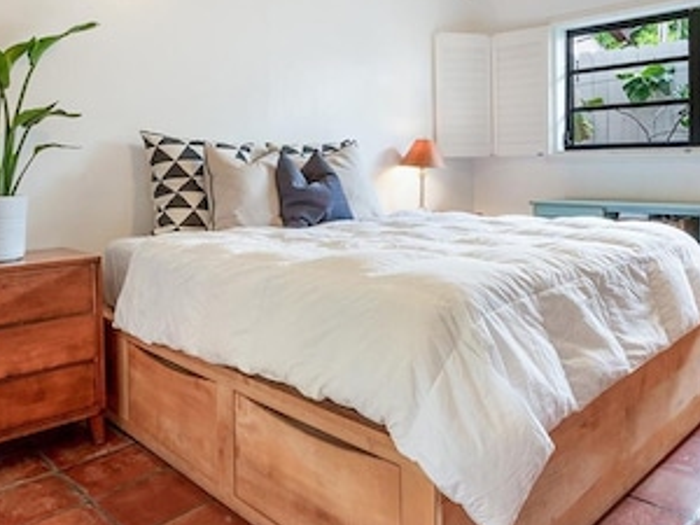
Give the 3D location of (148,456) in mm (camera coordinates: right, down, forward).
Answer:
(-745, 702, 2469)

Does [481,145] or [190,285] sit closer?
[190,285]

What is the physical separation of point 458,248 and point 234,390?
0.84 meters

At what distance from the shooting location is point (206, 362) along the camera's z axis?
207 cm

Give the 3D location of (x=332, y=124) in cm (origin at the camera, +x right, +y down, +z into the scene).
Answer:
(-10, -87, 380)

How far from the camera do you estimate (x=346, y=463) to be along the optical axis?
1.60m

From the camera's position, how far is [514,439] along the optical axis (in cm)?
133

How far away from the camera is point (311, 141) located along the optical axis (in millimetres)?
3684

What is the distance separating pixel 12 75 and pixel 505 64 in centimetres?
321

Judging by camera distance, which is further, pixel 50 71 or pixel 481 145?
pixel 481 145

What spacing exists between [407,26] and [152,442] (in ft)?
10.1

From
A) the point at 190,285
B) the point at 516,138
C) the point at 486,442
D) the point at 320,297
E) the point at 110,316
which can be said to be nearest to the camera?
the point at 486,442

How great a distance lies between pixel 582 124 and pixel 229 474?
3.45 metres

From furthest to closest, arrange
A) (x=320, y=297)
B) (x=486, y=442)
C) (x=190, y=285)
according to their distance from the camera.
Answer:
1. (x=190, y=285)
2. (x=320, y=297)
3. (x=486, y=442)

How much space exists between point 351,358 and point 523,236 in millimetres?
1037

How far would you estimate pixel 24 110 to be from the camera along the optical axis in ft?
8.39

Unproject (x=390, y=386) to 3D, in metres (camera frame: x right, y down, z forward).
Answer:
(0.09, 0.27, 1.43)

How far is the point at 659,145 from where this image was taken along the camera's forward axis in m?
3.86

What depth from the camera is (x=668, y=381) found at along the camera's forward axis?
2.21 meters

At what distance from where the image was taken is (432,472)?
4.39ft

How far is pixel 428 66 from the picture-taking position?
4.37 m

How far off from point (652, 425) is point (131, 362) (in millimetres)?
1903
